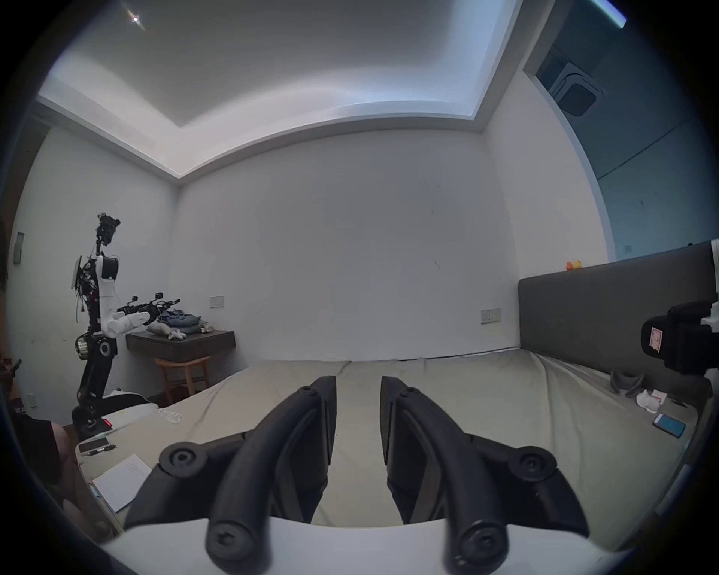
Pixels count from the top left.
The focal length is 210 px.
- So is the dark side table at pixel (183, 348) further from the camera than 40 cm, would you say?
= Yes
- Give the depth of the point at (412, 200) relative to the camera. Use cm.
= 146.4
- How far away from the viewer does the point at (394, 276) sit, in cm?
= 145.0
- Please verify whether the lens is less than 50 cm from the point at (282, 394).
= No
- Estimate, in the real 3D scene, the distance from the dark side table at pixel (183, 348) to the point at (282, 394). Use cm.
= 75.4
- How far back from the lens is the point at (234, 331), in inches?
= 61.4
